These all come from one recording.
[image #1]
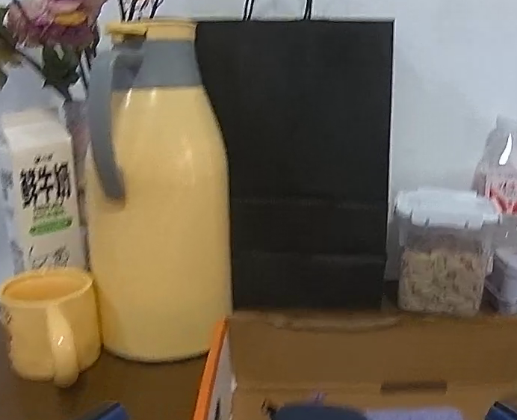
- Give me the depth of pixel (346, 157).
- 59.4 centimetres.
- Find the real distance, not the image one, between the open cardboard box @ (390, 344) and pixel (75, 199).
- 37.2 centimetres.
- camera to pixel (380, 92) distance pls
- 57.2 centimetres.
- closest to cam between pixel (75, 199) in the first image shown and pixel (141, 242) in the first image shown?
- Pixel (141, 242) in the first image shown.
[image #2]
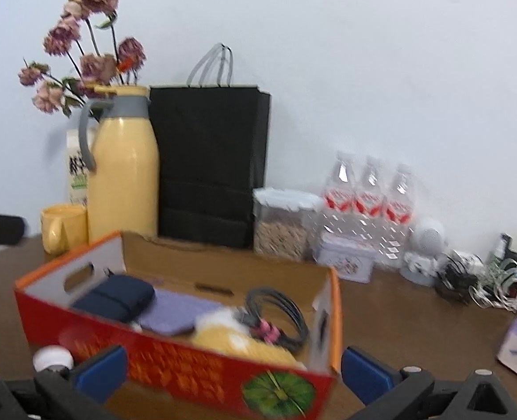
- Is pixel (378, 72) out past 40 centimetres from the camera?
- Yes.
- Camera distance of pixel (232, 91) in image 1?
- 60.3 centimetres.
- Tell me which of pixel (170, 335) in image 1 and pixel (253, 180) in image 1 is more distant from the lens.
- Pixel (253, 180) in image 1.
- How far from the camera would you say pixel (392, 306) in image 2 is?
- 49.5 centimetres.
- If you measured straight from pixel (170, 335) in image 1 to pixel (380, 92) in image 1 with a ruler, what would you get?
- 32.6 centimetres.
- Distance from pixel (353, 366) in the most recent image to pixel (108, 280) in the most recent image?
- 34.3 centimetres.
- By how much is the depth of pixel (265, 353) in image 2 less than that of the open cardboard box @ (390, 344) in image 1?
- 18.1 centimetres.
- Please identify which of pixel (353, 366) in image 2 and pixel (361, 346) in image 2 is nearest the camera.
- Pixel (353, 366) in image 2.
